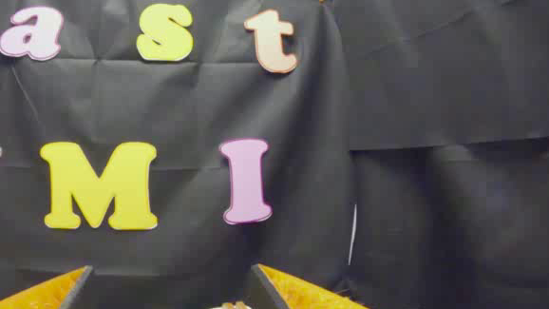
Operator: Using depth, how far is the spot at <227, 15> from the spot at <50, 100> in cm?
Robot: 70.1 centimetres
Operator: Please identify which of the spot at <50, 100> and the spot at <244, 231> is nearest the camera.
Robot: The spot at <50, 100>
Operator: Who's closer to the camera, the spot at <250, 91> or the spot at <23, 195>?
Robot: The spot at <23, 195>
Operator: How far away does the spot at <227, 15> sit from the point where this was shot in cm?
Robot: 99.5 centimetres
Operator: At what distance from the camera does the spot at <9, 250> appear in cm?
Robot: 61.7 centimetres
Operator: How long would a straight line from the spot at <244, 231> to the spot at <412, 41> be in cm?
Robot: 84.8 centimetres
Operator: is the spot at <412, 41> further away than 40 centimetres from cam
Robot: Yes
